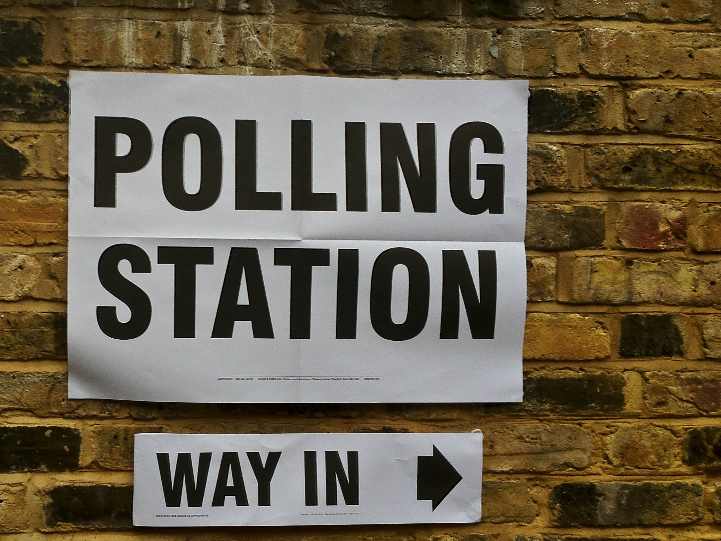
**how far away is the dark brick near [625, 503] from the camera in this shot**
1.147 meters

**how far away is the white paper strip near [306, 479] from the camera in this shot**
1.124 meters

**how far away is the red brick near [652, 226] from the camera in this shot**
1.137 meters

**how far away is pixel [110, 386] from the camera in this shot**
1.108 meters

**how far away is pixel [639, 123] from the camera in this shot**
1.136 meters

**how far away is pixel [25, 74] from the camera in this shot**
1.101 meters

